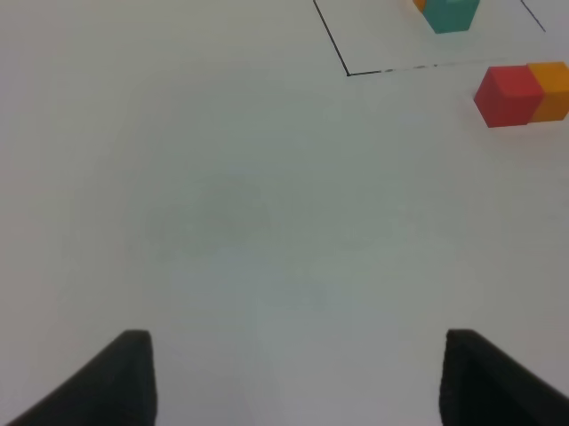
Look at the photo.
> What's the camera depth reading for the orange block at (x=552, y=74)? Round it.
19 inches
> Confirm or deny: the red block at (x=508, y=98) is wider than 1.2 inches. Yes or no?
yes
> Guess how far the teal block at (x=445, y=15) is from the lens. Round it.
22 inches
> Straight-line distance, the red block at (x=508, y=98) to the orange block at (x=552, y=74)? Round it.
2 inches
